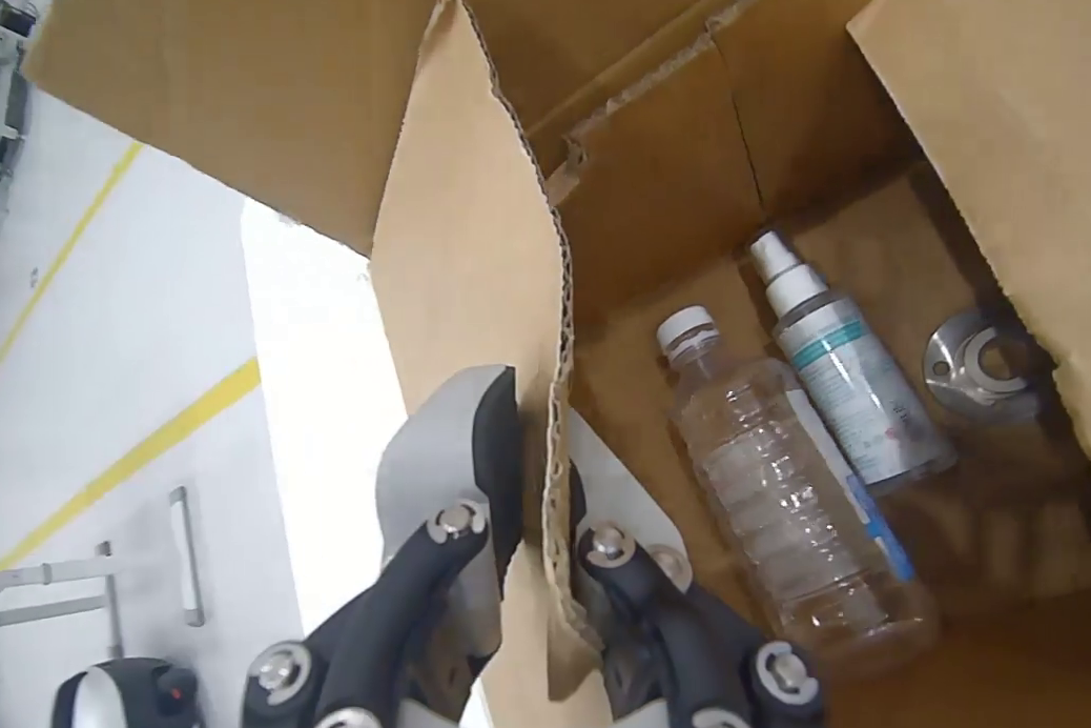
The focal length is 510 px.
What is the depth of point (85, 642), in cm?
194.2
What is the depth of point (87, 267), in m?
2.231
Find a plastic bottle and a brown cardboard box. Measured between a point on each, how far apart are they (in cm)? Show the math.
Plastic bottle: pixel (839, 587), depth ≈ 24.3 cm
Brown cardboard box: pixel (666, 13), depth ≈ 15.0 cm
Offset in the image plane ≈ 23.5 cm
Depth offset = 24.3 - 15.0 = 9.3 cm
Distance = sqrt(offset in the image plane^2 + depth offset^2) = sqrt(23.5^2 + 9.3^2) = 25.3 cm
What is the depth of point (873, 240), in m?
0.253
